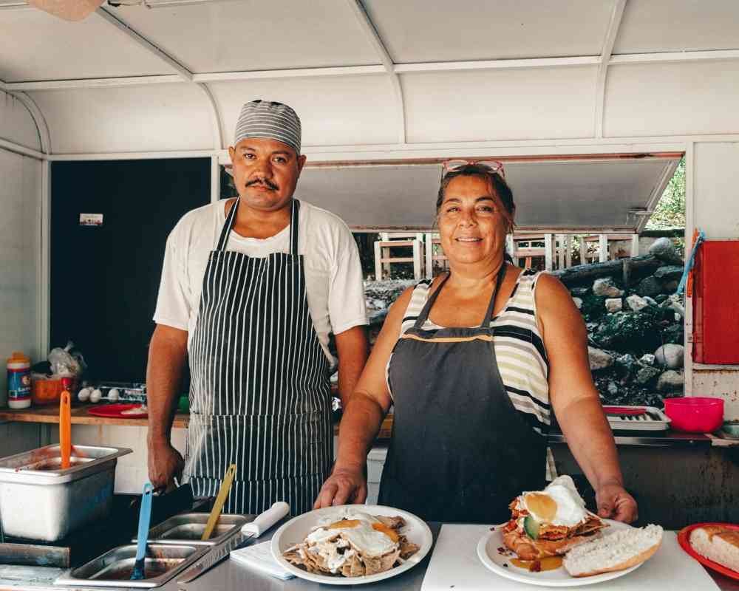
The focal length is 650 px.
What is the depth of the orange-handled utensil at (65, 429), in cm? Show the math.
Opposite edges: (65, 389), (65, 469)
Actual span ≈ 16.7 cm
Span in the image = 469 − 389 = 80 px
Depth = focal length × actual span / span in the image = 650 × 16.7 / 80 = 135.7 cm
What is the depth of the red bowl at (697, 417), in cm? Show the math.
Opposite edges: (663, 411), (724, 411)
Actual span ≈ 29.6 cm
Span in the image = 724 − 663 = 61 px
Depth = focal length × actual span / span in the image = 650 × 29.6 / 61 = 315.4 cm
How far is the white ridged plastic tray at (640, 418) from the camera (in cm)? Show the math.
Opposite edges: (607, 418), (668, 418)
Actual span ≈ 29.9 cm
Span in the image = 668 − 607 = 61 px
Depth = focal length × actual span / span in the image = 650 × 29.9 / 61 = 318.6 cm
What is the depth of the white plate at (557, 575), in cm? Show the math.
Opposite edges: (493, 572), (642, 564)
Actual span ≈ 25.6 cm
Span in the image = √((642 − 493)² + (572 − 564)²) = 149 px
Depth = focal length × actual span / span in the image = 650 × 25.6 / 149 = 111.7 cm
